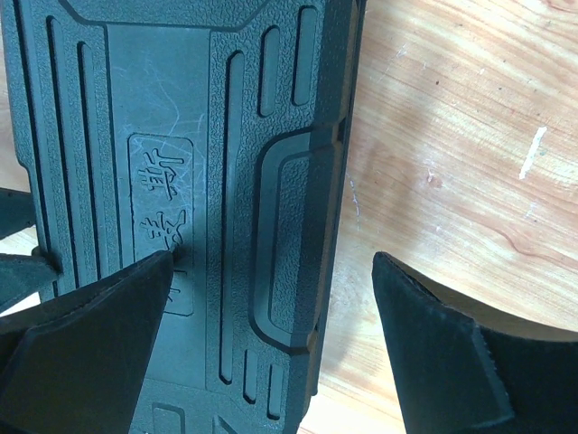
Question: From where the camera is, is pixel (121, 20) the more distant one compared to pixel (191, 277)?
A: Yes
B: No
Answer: B

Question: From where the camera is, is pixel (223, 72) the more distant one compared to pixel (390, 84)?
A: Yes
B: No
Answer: B

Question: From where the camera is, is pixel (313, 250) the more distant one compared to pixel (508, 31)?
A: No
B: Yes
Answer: A

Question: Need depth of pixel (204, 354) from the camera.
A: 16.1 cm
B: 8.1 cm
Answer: A

